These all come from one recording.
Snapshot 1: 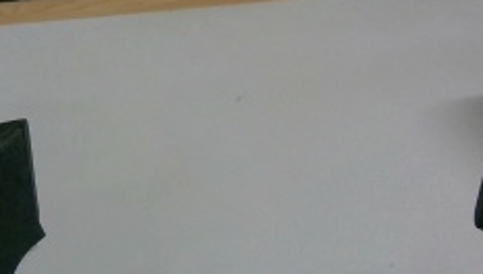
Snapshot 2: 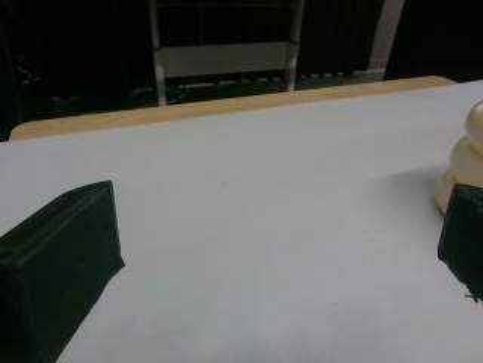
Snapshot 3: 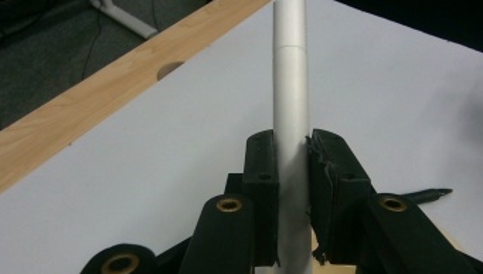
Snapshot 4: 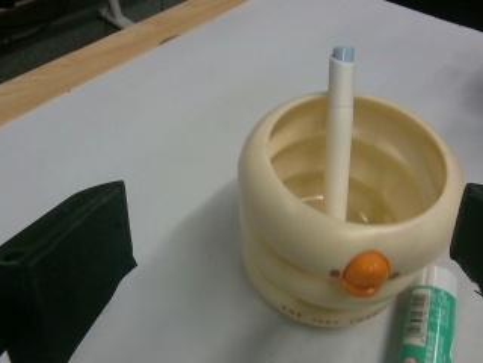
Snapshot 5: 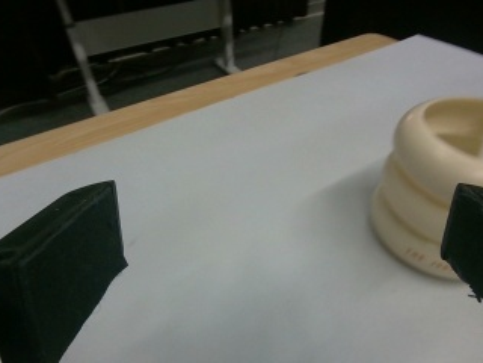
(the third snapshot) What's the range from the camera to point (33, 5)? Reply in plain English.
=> Point (33, 5) appears at a camera distance of 1.729 m.
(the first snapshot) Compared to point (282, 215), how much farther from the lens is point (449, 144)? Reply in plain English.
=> Seen from the camera, point (449, 144) lies further off than point (282, 215) by about 0.059 m.
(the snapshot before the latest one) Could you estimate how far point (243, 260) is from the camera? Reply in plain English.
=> Point (243, 260) has a depth from the camera of 0.204 m.
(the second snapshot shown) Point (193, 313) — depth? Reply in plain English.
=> From where the picture was taken, point (193, 313) is about 0.202 m away.
